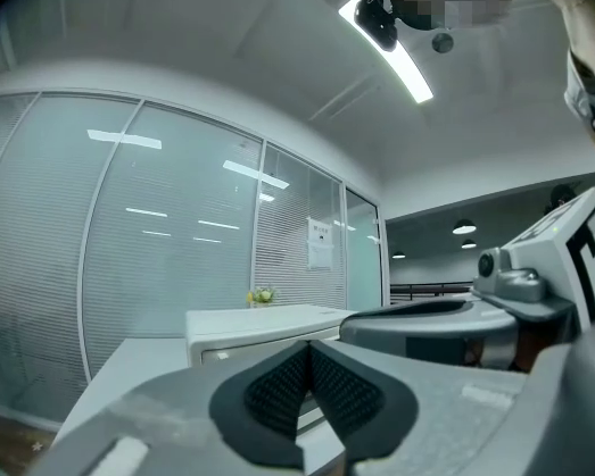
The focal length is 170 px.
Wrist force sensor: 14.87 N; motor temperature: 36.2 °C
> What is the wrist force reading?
The wrist force sensor reads 14.87 N.
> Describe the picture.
A wide-angle view past a grey gripper with black textured fingers shows a white boxy object, small yellow flowers and a glass partition with blinds in an indoor space.
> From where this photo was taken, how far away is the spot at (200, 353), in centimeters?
20 cm
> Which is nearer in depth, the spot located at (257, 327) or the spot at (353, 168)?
The spot located at (257, 327)
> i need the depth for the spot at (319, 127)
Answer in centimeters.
201 cm
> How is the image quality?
Slightly soft, with strong fisheye distortion.
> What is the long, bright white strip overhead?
It is a ceiling light.
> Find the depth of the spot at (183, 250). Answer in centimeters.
95 cm
